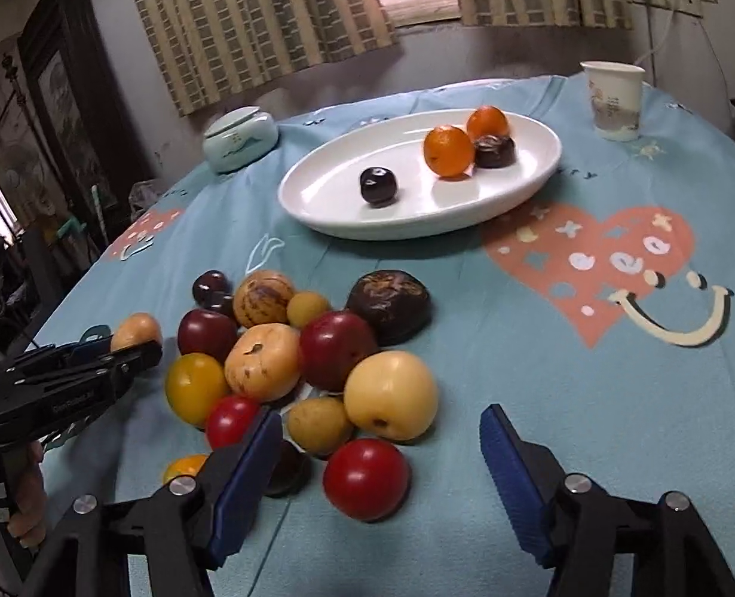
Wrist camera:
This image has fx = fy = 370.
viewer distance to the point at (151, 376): 9.2 inches.
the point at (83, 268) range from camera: 84.2 inches.
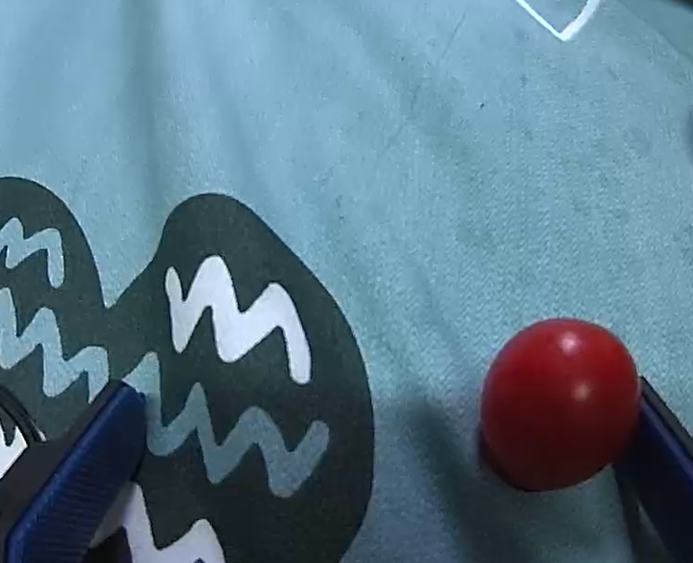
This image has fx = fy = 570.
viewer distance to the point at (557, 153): 5.7 inches.
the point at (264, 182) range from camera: 5.6 inches.
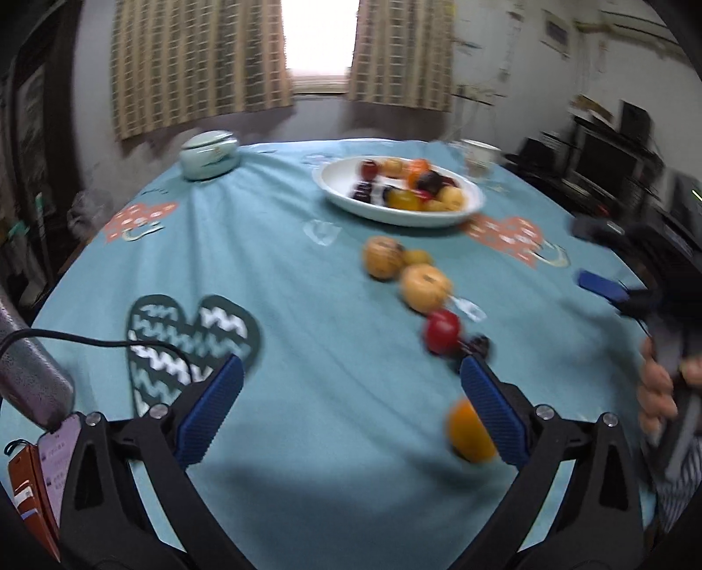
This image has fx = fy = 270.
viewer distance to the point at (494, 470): 4.6 inches.
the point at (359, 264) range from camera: 10.7 inches.
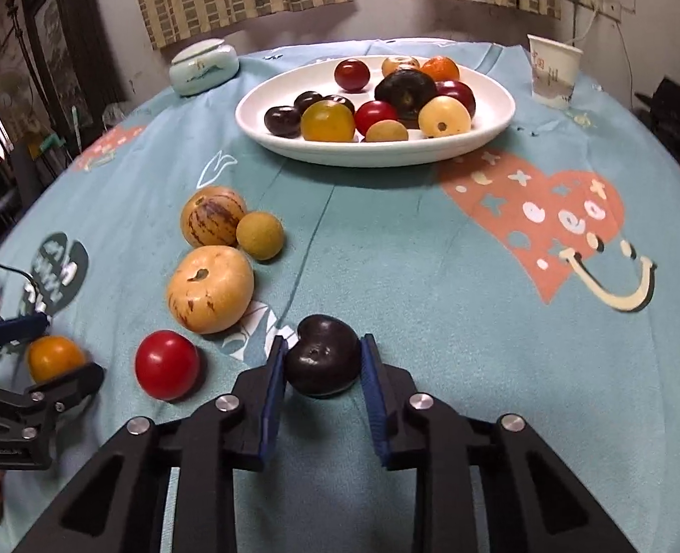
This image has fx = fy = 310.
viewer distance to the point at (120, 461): 2.0 inches.
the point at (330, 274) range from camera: 6.2 inches.
